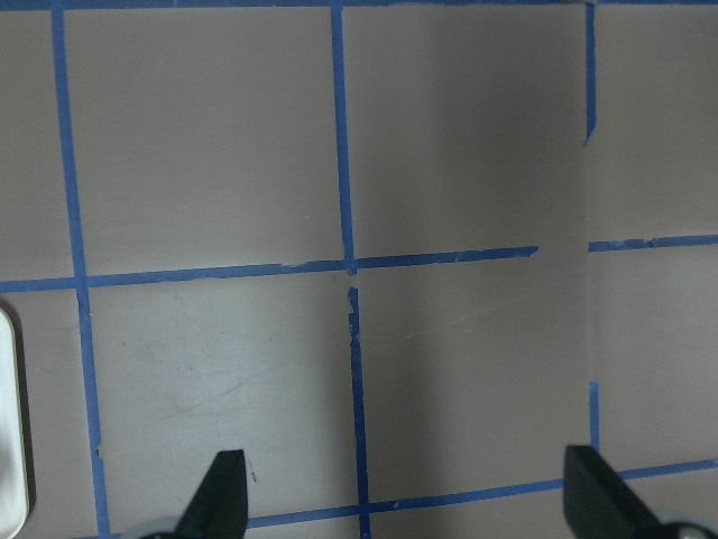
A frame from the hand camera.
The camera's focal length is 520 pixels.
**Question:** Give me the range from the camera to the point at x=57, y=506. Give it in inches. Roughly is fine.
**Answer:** Approx. 19 inches

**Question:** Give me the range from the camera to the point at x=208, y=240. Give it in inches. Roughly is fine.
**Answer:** Approx. 19 inches

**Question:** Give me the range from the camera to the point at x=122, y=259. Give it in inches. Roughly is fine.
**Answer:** Approx. 18 inches

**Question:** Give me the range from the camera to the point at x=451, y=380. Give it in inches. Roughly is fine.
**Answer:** Approx. 20 inches

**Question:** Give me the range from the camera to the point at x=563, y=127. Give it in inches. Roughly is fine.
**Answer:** Approx. 20 inches

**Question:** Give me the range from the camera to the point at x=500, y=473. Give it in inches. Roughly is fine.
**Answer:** Approx. 21 inches

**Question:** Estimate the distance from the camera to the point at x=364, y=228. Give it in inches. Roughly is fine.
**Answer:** Approx. 19 inches

